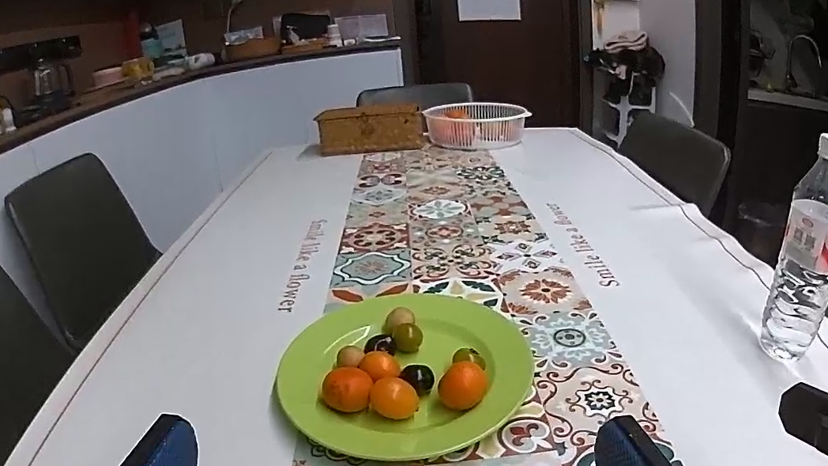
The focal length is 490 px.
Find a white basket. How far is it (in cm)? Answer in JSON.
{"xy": [476, 125], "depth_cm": 105.6}
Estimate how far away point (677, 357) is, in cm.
40.3
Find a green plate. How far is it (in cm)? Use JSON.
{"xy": [480, 320], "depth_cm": 46.2}
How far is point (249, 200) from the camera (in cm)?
92.1
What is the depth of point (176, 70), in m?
1.910
